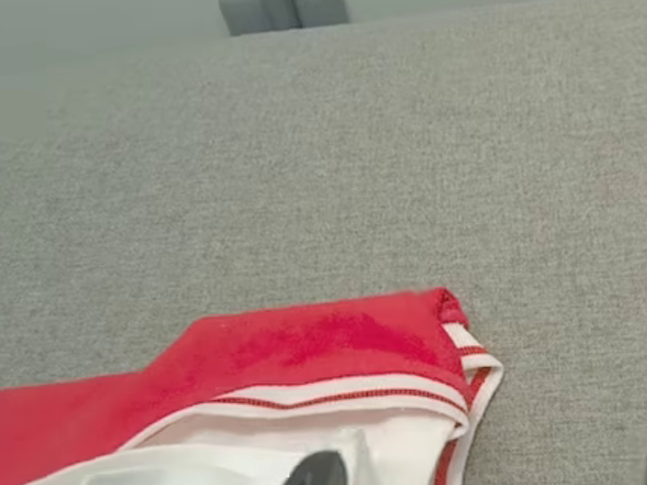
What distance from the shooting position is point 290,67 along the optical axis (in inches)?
14.99

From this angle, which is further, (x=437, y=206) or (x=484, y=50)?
(x=484, y=50)

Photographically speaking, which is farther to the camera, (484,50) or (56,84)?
(56,84)

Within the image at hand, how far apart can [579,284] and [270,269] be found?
106mm

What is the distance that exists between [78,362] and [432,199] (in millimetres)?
131

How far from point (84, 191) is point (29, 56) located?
1.863ft

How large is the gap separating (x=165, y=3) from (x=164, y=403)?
63.8cm

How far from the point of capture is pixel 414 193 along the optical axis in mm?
284

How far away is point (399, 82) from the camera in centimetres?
34.7

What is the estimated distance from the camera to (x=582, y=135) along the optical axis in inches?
11.26

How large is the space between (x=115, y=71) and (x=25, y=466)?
246 millimetres

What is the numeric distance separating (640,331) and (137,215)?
0.194m

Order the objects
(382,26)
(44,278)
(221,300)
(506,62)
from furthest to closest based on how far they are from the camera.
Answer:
(382,26)
(506,62)
(44,278)
(221,300)

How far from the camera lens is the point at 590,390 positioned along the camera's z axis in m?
0.203

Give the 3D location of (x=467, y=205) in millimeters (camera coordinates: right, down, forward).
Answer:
(51, -14, 272)

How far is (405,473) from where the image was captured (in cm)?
16.3

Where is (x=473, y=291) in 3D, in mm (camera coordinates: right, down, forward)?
(47, 15, 241)

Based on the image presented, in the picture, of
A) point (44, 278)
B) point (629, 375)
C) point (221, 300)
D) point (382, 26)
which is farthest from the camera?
point (382, 26)

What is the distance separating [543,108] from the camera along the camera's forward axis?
0.306 m

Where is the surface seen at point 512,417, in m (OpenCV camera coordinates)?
(0.052, 0.048, 0.203)

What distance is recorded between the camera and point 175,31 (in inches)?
31.56

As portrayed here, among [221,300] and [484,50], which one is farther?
[484,50]

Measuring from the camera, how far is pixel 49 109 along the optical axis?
400 mm
